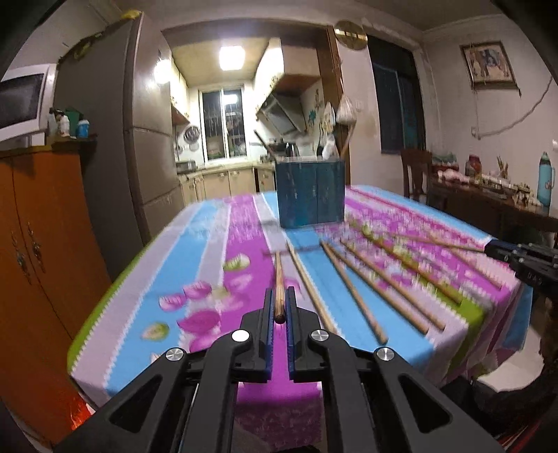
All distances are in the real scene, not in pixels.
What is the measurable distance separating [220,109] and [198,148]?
81.5 centimetres

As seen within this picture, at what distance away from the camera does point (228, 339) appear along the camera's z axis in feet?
0.251

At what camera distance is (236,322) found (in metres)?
0.211

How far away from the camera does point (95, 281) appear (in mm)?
661

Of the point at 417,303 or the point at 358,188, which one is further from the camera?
the point at 358,188

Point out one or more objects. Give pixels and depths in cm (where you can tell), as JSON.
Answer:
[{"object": "wooden chopstick", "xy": [278, 279]}, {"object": "grey fridge", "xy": [112, 157], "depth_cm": 68.7}, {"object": "blue slotted utensil holder", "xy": [309, 192], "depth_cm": 42.5}, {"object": "cluttered side table", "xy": [495, 199]}, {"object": "flowered tablecloth", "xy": [209, 279], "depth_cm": 29.3}, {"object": "orange cabinet", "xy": [38, 244]}]

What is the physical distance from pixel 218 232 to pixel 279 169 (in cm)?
19.6

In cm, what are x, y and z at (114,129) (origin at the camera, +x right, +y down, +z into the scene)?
(-72.2, -47.6, 64.6)

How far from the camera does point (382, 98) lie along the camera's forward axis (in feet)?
5.115

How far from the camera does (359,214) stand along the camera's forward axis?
520mm

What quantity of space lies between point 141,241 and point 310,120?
2116 millimetres

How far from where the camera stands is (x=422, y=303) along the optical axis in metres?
0.202

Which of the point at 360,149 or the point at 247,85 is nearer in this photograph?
the point at 360,149

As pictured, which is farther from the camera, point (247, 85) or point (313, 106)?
point (247, 85)

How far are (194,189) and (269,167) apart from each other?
34.23 inches

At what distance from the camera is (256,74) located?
257.0cm

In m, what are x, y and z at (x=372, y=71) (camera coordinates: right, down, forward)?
(0.866, -1.533, 1.391)

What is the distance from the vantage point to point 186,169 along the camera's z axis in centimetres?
279.4
